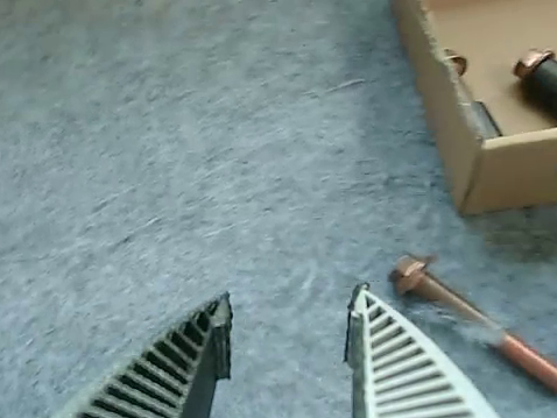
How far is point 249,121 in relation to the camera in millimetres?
276

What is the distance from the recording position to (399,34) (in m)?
0.290

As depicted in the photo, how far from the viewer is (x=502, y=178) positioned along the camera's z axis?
8.07 inches

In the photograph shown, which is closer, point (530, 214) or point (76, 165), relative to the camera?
point (530, 214)

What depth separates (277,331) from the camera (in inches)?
8.51

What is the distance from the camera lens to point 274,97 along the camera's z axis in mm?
282

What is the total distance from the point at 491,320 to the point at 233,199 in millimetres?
124

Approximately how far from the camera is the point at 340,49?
0.291 meters

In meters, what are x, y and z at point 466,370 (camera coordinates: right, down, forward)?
(0.070, 0.061, 0.198)

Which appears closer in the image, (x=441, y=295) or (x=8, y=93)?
(x=441, y=295)

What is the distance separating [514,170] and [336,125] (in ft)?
0.303

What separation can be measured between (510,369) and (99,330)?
16.9 cm

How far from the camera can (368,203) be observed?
0.240 m

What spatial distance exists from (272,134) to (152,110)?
72mm

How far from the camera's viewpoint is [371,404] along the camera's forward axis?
0.305 ft

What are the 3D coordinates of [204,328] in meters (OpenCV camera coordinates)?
(-0.017, 0.027, 0.118)

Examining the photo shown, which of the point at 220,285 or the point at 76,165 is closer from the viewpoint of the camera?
the point at 220,285

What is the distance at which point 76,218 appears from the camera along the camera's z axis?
262mm

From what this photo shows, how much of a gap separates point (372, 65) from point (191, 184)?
0.114 metres

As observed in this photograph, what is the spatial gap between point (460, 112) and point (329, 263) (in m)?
0.080

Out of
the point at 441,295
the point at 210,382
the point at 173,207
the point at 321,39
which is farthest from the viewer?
the point at 321,39

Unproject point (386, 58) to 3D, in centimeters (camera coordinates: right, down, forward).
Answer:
(5.7, -7.9, 28.3)

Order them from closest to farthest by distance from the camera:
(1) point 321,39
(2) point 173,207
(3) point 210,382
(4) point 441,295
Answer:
(3) point 210,382, (4) point 441,295, (2) point 173,207, (1) point 321,39
